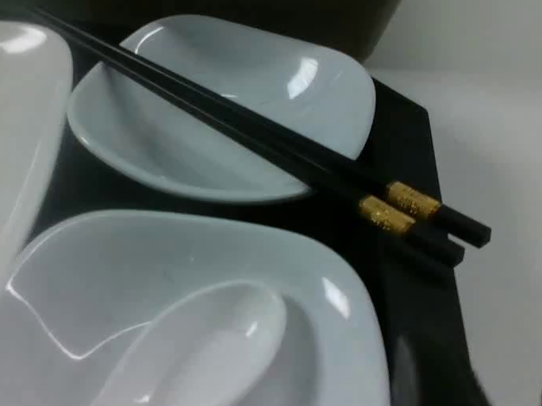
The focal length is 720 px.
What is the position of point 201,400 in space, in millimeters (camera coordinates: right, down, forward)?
(-20, 58, 210)

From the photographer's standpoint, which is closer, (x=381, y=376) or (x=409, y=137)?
(x=381, y=376)

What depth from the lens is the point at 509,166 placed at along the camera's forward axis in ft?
1.143

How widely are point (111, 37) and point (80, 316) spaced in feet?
0.604

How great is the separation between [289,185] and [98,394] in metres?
0.100

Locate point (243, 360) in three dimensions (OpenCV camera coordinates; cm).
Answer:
(-0.8, 4.8, 21.8)

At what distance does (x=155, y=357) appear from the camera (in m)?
0.224

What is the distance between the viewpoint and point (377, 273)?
0.791 ft

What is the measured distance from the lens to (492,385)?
0.846ft

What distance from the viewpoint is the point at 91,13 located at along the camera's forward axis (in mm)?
389

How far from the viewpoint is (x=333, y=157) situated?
10.57 inches

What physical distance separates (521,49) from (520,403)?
0.808ft

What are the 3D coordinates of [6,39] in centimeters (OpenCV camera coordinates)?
(-12.6, -7.8, 33.8)

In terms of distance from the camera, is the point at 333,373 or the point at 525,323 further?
the point at 525,323

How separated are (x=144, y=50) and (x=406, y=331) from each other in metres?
0.188

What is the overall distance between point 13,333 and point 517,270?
0.646 ft

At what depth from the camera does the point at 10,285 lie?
0.227 m

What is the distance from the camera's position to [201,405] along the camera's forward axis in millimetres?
209

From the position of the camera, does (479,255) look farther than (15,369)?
Yes

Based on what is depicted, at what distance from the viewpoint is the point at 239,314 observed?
23.0cm

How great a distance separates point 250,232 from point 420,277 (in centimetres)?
5.9
